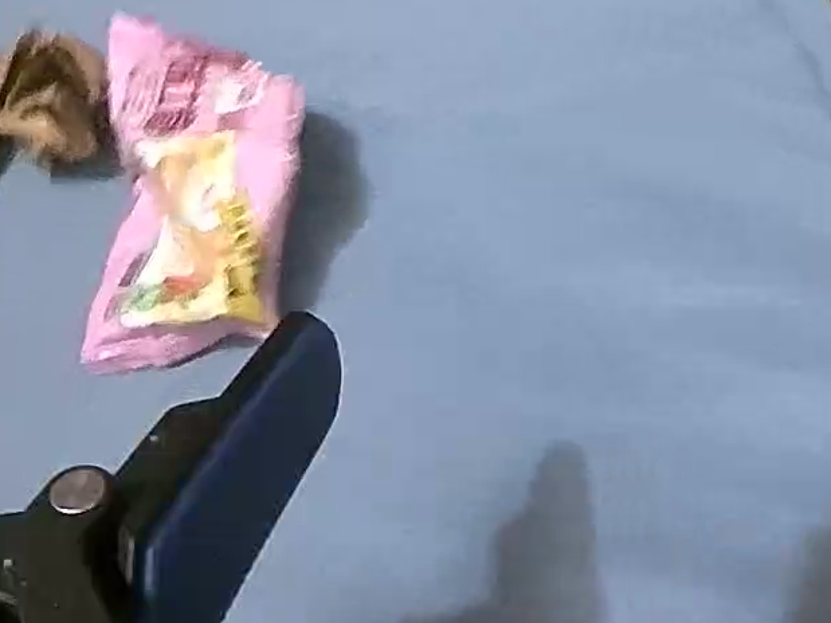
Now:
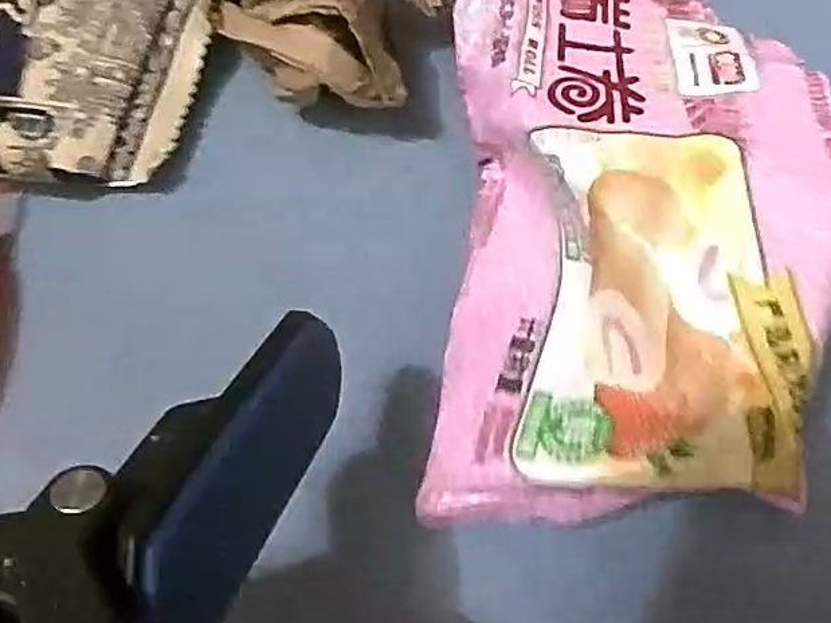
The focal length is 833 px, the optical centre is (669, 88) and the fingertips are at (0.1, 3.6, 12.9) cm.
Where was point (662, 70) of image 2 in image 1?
[212, 102]
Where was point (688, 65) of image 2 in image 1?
[228, 96]
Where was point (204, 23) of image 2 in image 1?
out of view
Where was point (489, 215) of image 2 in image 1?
[134, 208]
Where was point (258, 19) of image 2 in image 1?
[13, 117]
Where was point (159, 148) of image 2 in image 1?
out of view
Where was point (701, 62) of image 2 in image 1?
[235, 93]
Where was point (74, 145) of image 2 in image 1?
out of view
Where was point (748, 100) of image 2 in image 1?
[253, 109]
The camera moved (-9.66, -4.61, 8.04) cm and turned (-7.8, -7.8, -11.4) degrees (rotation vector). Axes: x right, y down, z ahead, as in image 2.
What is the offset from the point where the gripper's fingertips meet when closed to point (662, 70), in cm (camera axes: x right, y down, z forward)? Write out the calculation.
Same point in image 1: (212, 102)
Lens distortion: too large to triangulate
Estimated depth ≈ 14.7 cm
Right of the camera = (x − centre x) × depth ÷ focal length = (662 − 669) × 14.7 ÷ 833 = -0.1 cm
Down from the camera = (y − centre y) × depth ÷ focal length = (70 − 88) × 14.7 ÷ 833 = -0.3 cm
Offset = (right, down, depth) − fingertips = (-0.1, -0.3, 14.7) − (0.1, 3.6, 12.9) = (-0.2, -3.9, 1.8) cm
Between the fingers? no
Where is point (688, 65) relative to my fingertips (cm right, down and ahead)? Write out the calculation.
Same point in image 1: (228, 96)
Lens distortion: too large to triangulate
Estimated depth ≈ 14.9 cm
Right of the camera = (x − centre x) × depth ÷ focal length = (688 − 669) × 14.9 ÷ 833 = 0.3 cm
Down from the camera = (y − centre y) × depth ÷ focal length = (65 − 88) × 14.9 ÷ 833 = -0.4 cm
Offset = (right, down, depth) − fingertips = (0.3, -0.4, 14.9) − (0.1, 3.6, 12.9) = (0.2, -4.0, 2.0) cm
Between the fingers? no
